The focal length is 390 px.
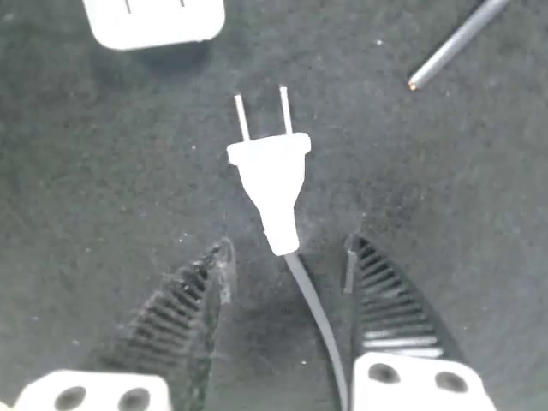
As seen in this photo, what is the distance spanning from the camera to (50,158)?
11.5cm

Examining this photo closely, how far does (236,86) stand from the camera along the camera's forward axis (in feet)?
0.377

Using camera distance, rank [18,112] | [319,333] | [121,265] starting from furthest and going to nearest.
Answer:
[319,333]
[121,265]
[18,112]

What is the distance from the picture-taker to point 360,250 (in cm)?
11.9

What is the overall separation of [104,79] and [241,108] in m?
0.039

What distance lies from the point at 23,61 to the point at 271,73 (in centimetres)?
6.7

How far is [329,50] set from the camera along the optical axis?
0.379ft

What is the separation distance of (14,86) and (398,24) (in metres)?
0.110

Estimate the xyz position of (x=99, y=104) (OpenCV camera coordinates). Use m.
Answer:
(-0.048, -0.028, 0.111)

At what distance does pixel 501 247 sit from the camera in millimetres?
152

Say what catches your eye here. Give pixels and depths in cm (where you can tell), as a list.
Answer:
- white plug [267, 175]: 11.7 cm
- cord [320, 316]
- socket [155, 20]: 9.2 cm

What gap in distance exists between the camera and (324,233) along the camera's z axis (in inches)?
5.42

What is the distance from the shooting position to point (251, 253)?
13.6 centimetres

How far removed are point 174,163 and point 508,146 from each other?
11.4cm

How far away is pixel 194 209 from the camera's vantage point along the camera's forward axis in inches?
5.00

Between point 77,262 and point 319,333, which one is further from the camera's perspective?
point 319,333

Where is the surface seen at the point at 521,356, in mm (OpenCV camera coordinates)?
(115, 71, 176)

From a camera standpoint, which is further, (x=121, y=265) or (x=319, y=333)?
(x=319, y=333)
